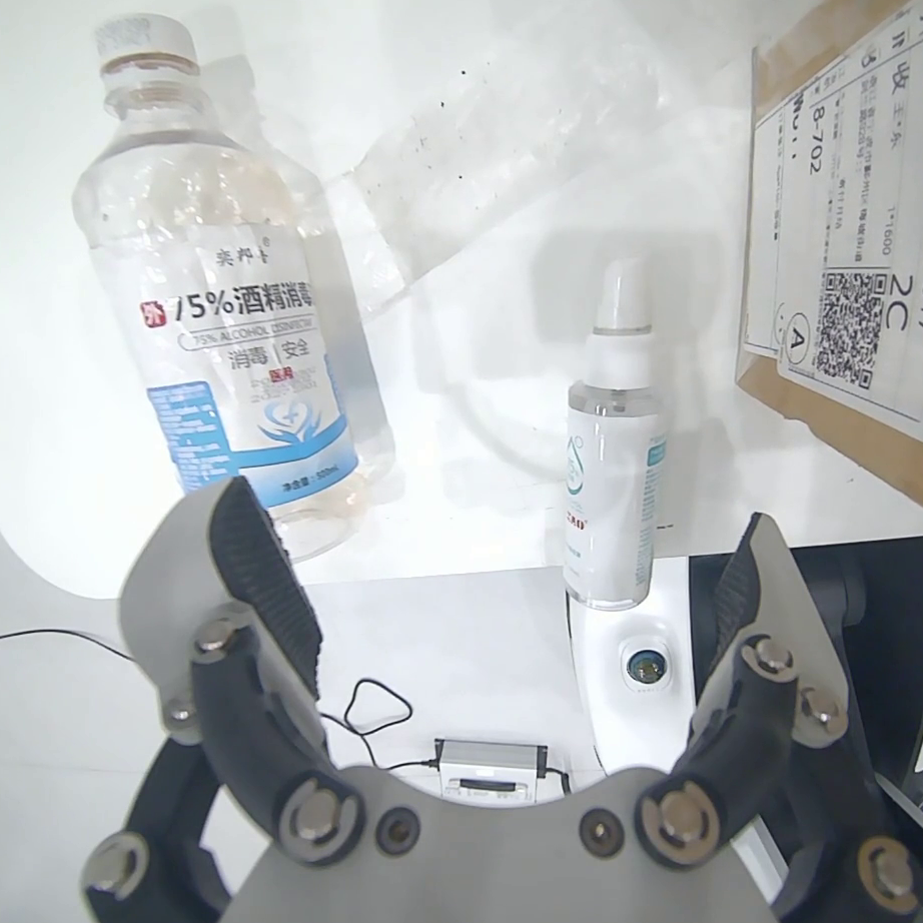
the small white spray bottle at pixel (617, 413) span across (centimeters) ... 3.6
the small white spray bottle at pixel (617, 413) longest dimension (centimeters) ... 13.7
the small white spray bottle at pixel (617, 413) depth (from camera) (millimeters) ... 173
